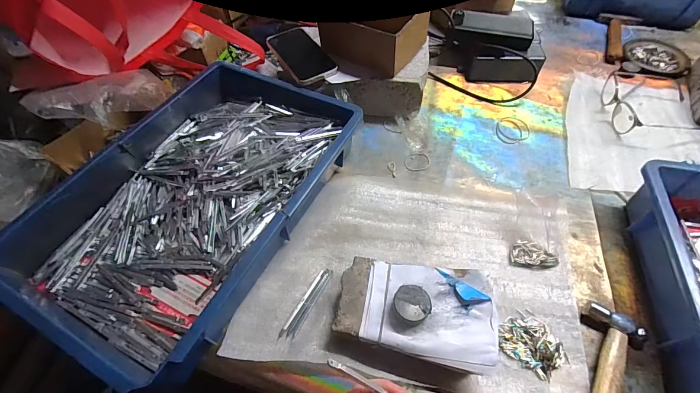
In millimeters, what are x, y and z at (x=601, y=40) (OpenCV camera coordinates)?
(518, -321, 685)

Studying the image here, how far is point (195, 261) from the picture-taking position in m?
0.426

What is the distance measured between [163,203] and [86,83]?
0.204m

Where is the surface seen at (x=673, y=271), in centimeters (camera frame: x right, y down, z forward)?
(34.1, 8.0, 35.2)

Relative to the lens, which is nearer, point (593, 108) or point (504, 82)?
point (593, 108)

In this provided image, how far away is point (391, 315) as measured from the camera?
357 millimetres

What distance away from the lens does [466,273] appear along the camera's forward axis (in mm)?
374

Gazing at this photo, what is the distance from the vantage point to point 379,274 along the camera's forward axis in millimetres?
382

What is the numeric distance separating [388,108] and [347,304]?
0.336m

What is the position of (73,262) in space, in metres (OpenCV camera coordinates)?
(-0.352, 0.084, 0.423)

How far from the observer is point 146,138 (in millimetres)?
484

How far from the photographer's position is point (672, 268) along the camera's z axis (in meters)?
0.353

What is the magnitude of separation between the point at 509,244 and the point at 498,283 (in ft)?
0.190

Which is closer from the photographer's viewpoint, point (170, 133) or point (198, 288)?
point (198, 288)

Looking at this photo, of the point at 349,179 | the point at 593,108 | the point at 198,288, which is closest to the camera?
the point at 198,288

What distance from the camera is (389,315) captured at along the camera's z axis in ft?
1.169

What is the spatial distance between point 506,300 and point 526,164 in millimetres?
227

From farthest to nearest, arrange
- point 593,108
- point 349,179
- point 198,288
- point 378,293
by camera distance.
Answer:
point 593,108 → point 349,179 → point 198,288 → point 378,293

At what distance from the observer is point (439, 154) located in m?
0.532

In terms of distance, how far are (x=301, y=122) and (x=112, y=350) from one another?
1.204 ft

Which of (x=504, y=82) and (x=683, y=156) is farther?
(x=504, y=82)

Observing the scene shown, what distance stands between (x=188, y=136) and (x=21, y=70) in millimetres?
288

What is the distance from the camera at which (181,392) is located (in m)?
0.579
